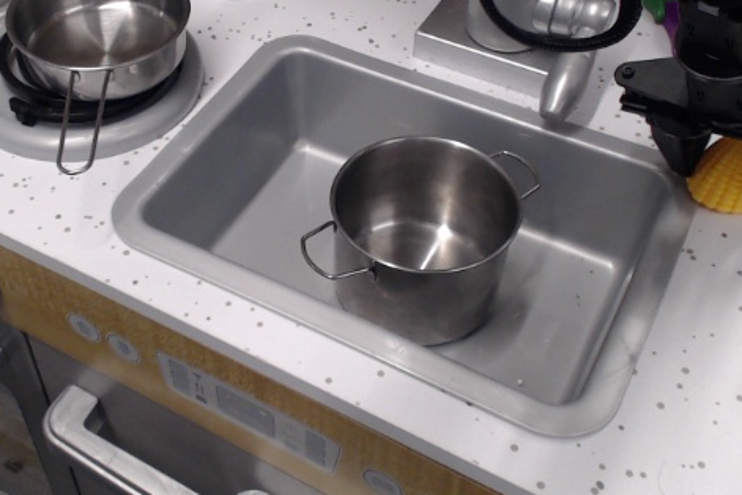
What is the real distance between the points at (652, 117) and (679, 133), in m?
0.014
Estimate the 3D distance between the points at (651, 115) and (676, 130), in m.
0.013
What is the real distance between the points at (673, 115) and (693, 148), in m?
0.044
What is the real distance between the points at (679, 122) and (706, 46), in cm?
7.1
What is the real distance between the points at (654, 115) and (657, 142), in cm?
1.8
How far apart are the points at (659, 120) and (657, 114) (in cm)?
0.3
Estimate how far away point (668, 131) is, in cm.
44.4
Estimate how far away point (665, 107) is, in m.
0.444
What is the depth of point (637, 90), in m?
0.440
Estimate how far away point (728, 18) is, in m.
0.352
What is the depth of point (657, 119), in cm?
44.5
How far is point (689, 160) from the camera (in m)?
0.475
